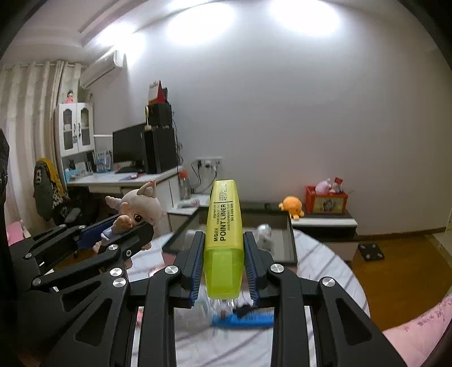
Question: How far is the striped bed cover at (319, 254) from where the picture was taken?
A. 35.0 centimetres B. 19.2 centimetres
Answer: A. 35.0 centimetres

Question: Which one is deeper in the image, the yellow highlighter at (225, 223) or the figurine at (136, 209)?
A. the figurine B. the yellow highlighter
Answer: A. the figurine

Question: How far from the camera would you say the nightstand at (325, 223) is?
A. 151.1 centimetres B. 103.1 centimetres
Answer: B. 103.1 centimetres

